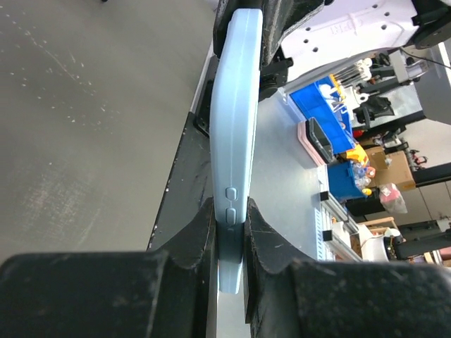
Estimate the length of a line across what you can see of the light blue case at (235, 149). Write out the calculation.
Real size ≈ 1.2 cm
Edge pixels: (210, 148), (252, 151)
Size in pixels = √((252 − 210)² + (151 − 148)²) = 42 px
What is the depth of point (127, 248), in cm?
29.9
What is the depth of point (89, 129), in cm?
30.2
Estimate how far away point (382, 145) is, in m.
4.45
